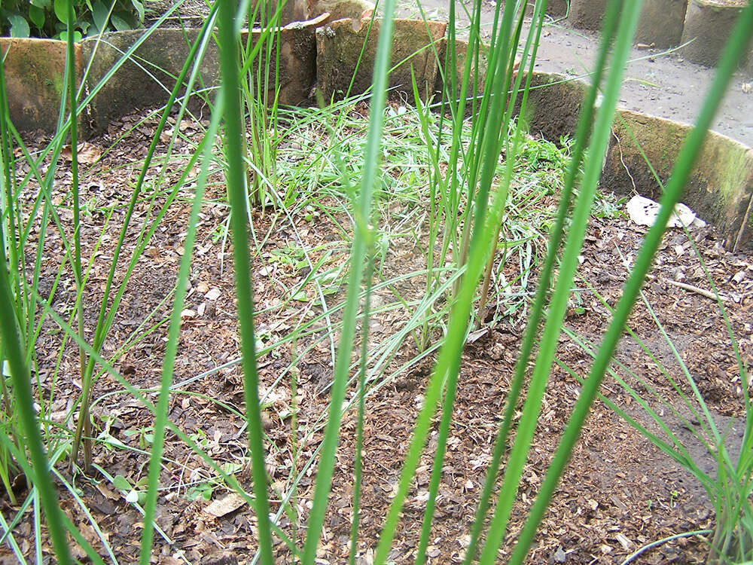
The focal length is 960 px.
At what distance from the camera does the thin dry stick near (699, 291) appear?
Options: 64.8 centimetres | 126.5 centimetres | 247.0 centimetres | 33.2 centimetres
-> 126.5 centimetres
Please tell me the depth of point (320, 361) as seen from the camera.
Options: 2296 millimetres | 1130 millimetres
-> 1130 millimetres
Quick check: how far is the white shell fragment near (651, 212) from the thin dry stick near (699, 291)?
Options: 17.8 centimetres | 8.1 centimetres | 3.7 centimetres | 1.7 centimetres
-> 17.8 centimetres
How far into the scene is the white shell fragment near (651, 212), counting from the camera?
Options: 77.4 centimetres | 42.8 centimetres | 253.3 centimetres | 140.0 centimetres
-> 140.0 centimetres
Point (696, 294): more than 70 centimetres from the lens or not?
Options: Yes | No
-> Yes
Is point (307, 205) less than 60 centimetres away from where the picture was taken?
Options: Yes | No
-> No
